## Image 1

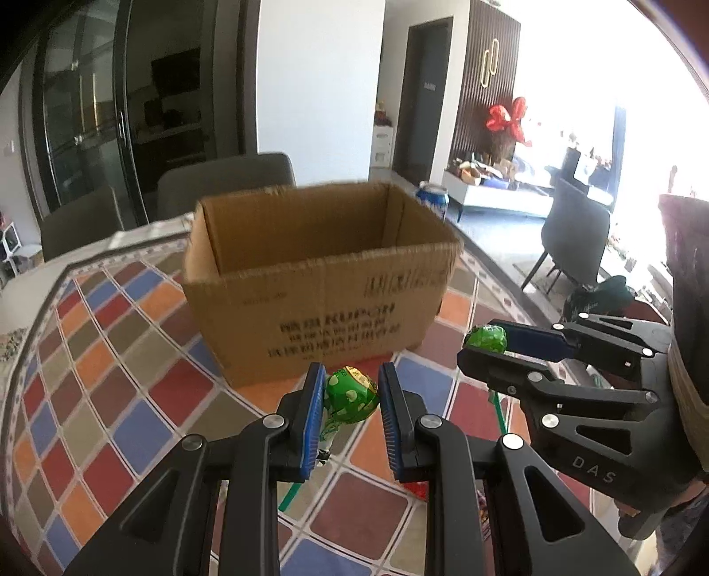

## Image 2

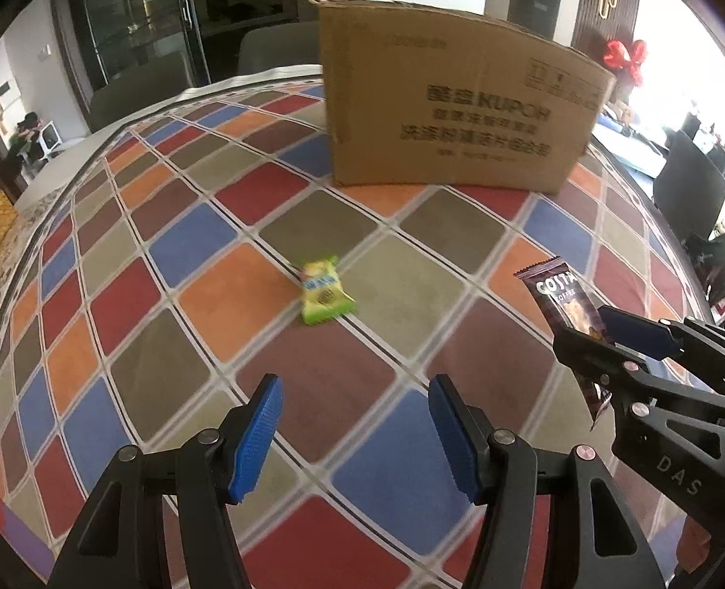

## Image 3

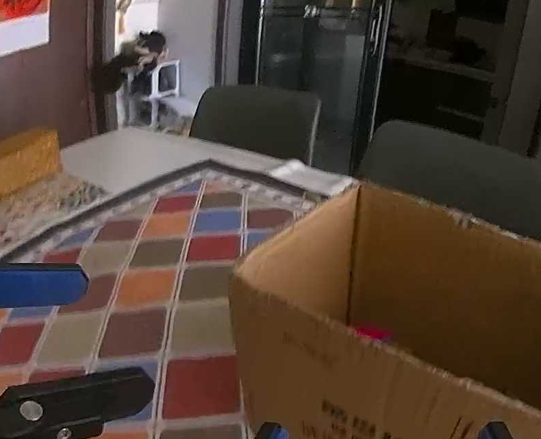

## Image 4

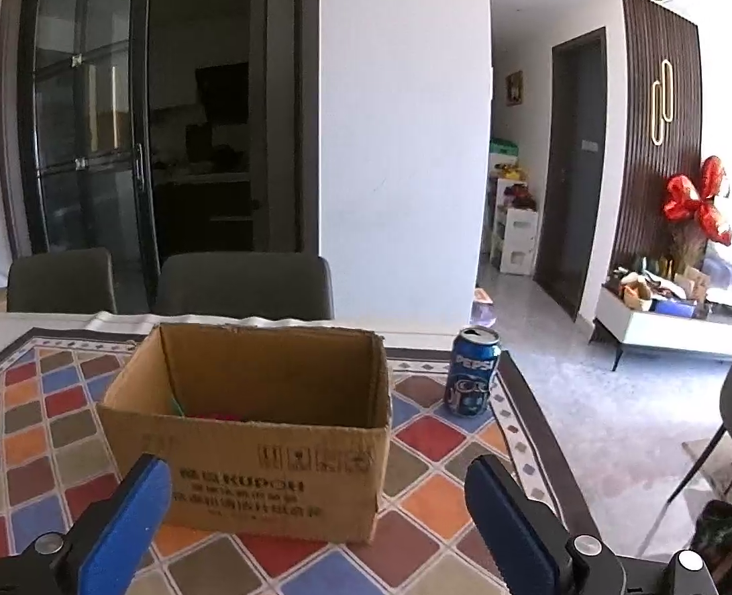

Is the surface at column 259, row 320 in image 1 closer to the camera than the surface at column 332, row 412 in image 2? no
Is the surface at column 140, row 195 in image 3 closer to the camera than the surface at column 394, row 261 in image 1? no
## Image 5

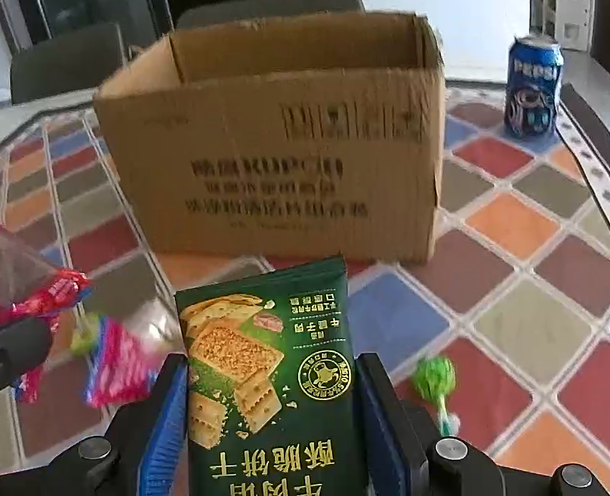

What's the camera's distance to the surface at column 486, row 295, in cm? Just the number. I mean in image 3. 27.1
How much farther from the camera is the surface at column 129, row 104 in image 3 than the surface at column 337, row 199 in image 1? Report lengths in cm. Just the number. 196.1
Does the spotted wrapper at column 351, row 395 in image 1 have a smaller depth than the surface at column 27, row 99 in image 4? yes
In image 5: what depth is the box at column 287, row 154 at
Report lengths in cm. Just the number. 27.2
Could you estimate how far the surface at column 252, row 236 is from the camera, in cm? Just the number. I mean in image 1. 30.1
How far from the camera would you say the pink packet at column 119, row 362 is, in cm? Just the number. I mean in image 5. 23.7
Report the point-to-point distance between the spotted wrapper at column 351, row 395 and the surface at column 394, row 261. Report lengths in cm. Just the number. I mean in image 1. 12.3
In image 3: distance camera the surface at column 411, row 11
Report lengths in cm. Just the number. 323.4
